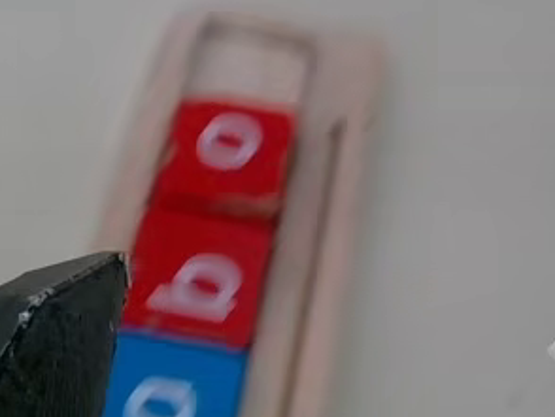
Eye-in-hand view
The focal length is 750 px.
Pixel column 269, row 119 appears at a camera distance of 8 inches.
Seen from the camera, of pixel column 367, row 99 and pixel column 104, row 319 the further one is pixel column 367, row 99.
Between pixel column 403, row 83 and pixel column 216, row 278, the one more in the foreground is pixel column 216, row 278.
As far as I can tell, pixel column 318, row 351 is 7 inches from the camera.
From the lens, pixel column 197, row 368 is about 6 inches away.
